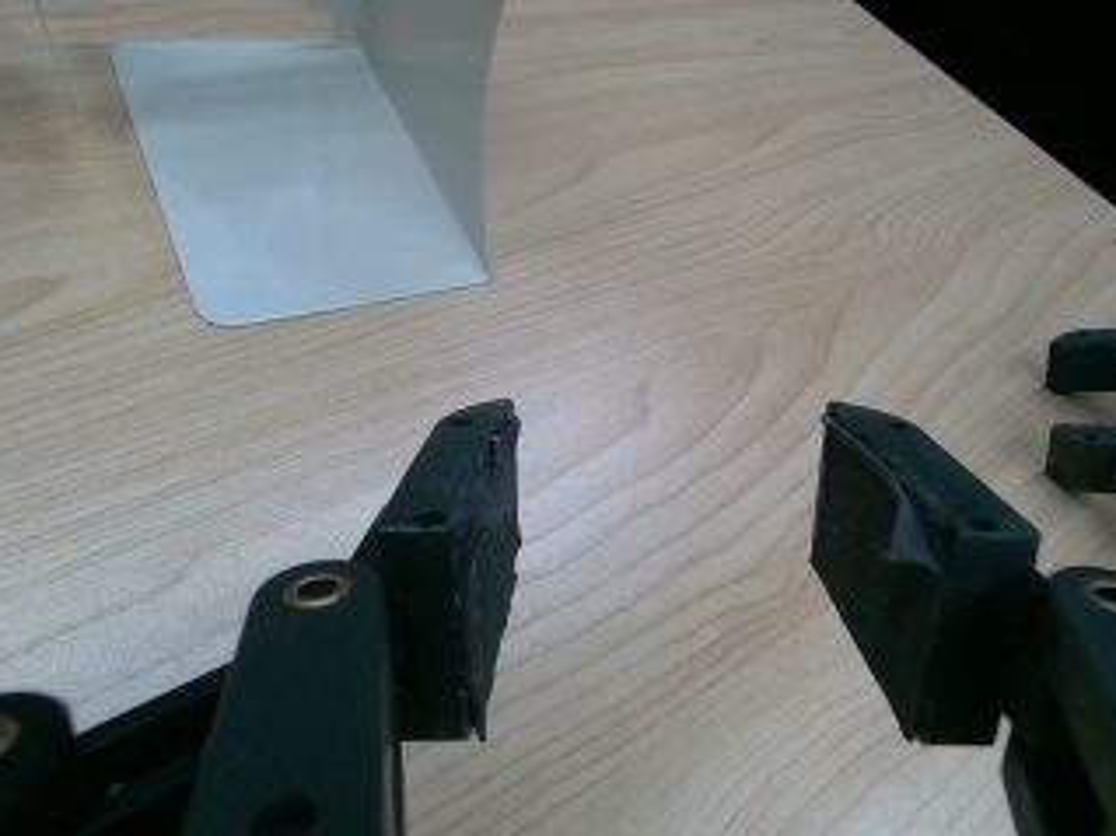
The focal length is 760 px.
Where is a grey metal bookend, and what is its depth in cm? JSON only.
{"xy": [309, 138], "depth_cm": 25.6}
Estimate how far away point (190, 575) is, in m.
0.16
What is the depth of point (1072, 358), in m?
0.28
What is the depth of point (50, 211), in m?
0.21
